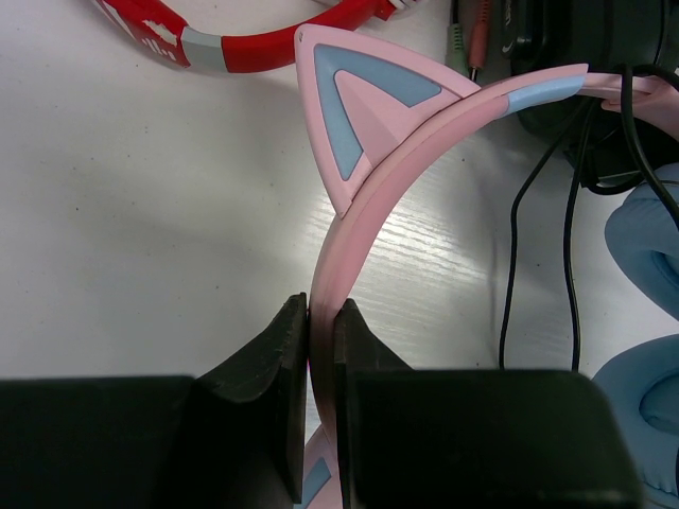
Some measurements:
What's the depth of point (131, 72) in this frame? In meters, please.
0.176 m from the camera.
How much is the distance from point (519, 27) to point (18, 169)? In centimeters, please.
About 21.4 cm, straight-line.
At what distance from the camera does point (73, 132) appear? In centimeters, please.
17.5 cm from the camera.
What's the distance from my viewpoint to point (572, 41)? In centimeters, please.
15.3 cm from the camera.
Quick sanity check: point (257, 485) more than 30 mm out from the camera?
Yep.
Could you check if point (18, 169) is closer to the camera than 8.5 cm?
Nope.
